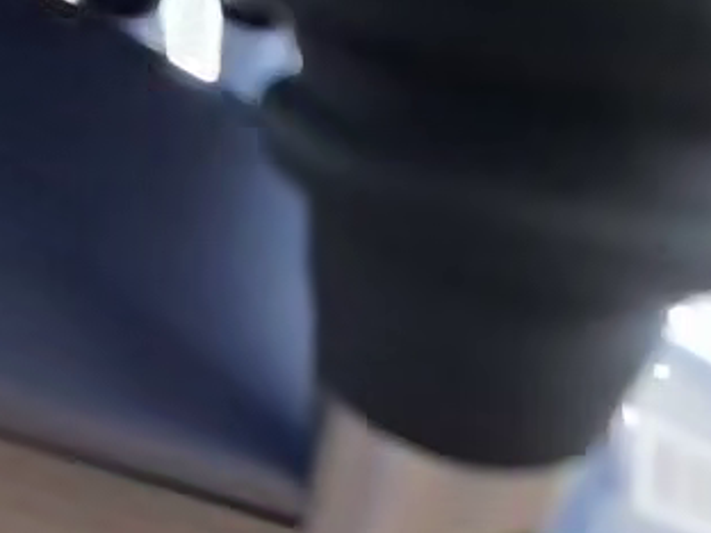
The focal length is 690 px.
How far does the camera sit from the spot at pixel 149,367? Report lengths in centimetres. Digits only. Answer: 8.6
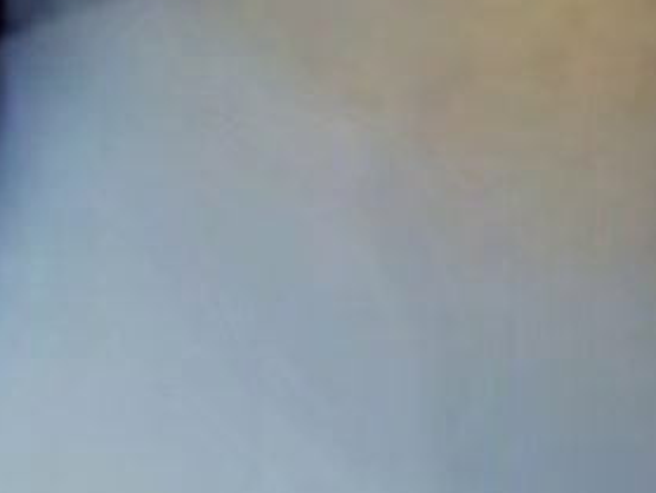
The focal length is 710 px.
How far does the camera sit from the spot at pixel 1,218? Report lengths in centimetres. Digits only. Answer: 11.0
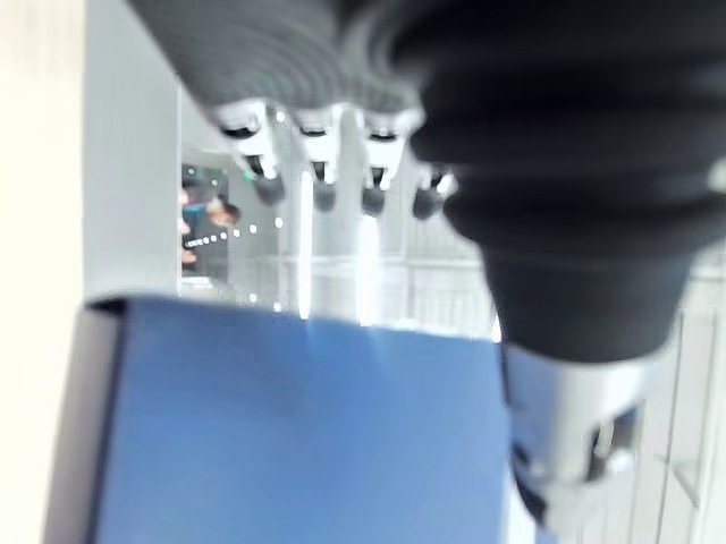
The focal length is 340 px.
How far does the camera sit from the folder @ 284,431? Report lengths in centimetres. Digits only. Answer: 12.5
